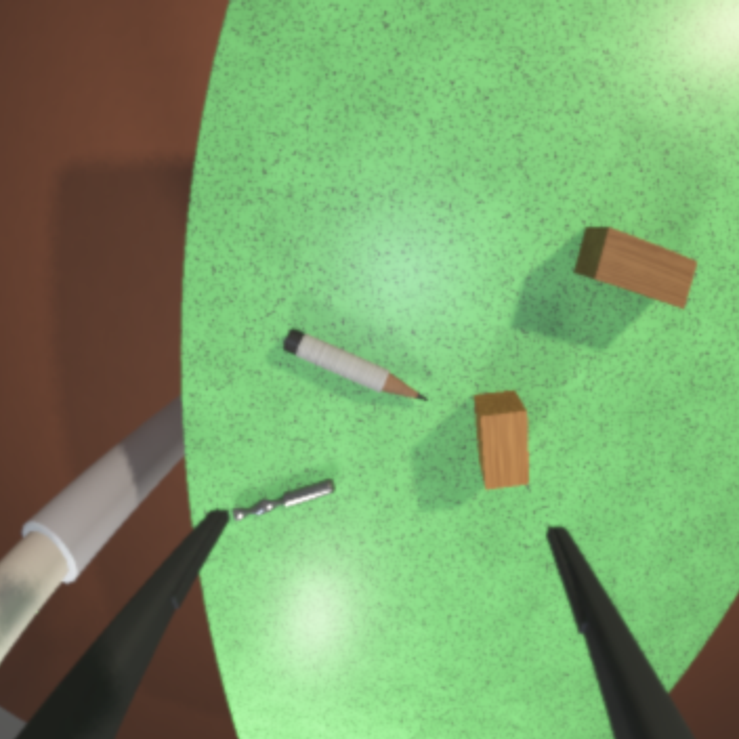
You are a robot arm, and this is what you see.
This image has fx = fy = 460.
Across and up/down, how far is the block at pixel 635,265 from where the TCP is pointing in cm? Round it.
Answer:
right 15 and up 7
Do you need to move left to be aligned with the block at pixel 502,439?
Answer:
No
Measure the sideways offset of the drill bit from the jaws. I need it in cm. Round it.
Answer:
left 10
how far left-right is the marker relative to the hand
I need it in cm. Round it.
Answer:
left 4
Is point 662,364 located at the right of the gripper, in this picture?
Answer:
Yes
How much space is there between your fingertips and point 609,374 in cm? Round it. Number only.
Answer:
27
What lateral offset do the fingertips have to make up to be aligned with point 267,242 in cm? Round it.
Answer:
left 10
